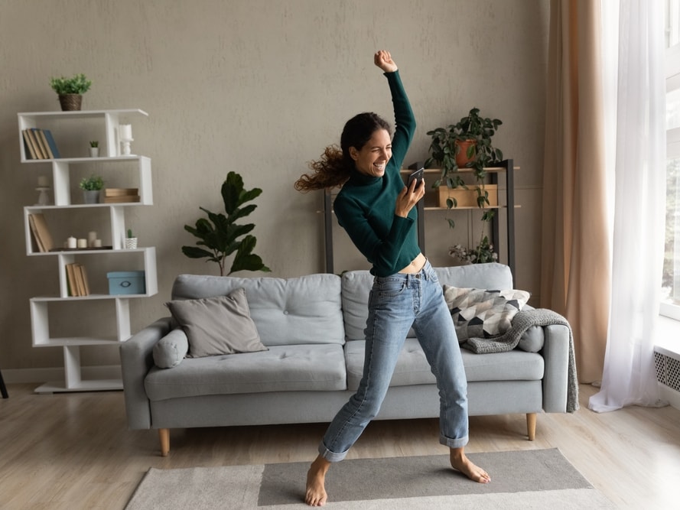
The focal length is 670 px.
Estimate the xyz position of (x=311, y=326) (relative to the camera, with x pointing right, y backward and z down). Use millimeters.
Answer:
(-151, -3564, 380)

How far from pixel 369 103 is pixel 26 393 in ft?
9.78

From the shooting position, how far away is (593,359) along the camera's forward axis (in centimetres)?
396

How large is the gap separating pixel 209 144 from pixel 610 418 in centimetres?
304

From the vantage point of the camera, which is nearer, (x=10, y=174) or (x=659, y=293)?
(x=659, y=293)

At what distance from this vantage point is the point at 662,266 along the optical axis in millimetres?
3412

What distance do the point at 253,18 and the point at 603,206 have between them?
2607 mm

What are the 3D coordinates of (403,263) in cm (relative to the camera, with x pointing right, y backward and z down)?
(22, -234, 3)

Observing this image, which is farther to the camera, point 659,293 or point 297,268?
point 297,268

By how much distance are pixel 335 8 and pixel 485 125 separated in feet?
4.30

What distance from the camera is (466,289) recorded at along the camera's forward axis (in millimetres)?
3489

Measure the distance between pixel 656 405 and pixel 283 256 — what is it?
2497 millimetres

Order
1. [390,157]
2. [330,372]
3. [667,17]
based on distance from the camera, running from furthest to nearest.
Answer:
[667,17], [330,372], [390,157]

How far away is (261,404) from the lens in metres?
3.03

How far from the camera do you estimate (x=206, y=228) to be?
170 inches

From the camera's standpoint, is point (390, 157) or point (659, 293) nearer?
point (390, 157)

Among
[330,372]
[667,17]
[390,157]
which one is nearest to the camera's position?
[390,157]

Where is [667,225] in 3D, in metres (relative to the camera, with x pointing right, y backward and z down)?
(2.01, -4.05, -0.18)

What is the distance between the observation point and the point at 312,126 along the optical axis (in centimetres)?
461

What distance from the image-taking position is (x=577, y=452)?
2908 millimetres

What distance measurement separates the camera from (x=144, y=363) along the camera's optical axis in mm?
3063

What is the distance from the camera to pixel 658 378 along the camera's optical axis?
140 inches

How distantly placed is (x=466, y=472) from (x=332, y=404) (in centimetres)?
68
